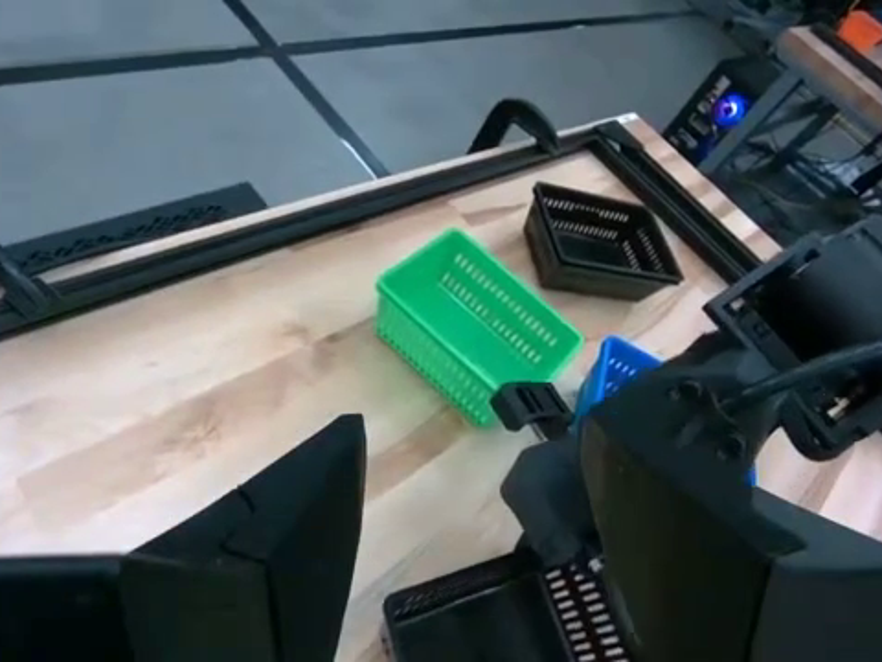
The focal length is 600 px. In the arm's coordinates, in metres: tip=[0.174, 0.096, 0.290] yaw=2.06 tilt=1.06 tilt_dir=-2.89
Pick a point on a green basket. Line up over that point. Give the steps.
Green basket: pixel (476, 331)
Where the gripper would land: below the picture
Gap right in the picture ≈ 0.166 m
Gap up in the picture ≈ 0.289 m
Picture right, in the arm's axes = (cos(yaw), sin(yaw)) = (cos(2.06), sin(2.06)) = (-0.470, 0.883)
Picture up, in the arm's axes = (-sin(yaw), cos(yaw)) = (-0.883, -0.470)
Move = gap right × picture right + gap up × picture up = 0.166 × (-0.470, 0.883) + 0.289 × (-0.883, -0.470) = (-0.333, 0.011) m
New position = tip + move = (0.174, 0.096) + (-0.333, 0.011) = (-0.159, 0.107) m
Length of the move = √((-0.333)² + 0.011²) = 0.333 m
Lined up already (within 0.02 m)? 0.333 ≥ 0.02, so no
